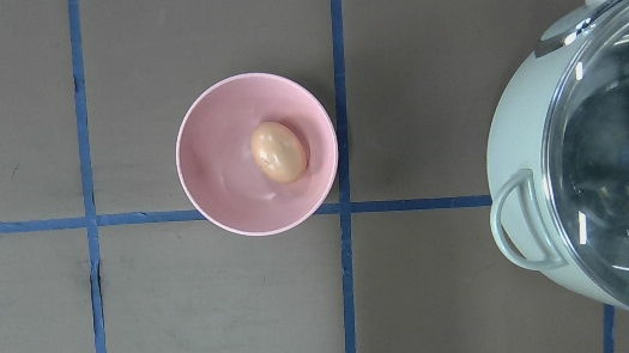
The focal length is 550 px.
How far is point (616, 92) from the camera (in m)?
0.44
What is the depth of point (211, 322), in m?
0.53
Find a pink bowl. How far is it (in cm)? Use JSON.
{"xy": [224, 184], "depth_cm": 50.6}
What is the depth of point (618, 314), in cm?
51.4
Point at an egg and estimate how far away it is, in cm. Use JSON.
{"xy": [278, 151], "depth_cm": 47.6}
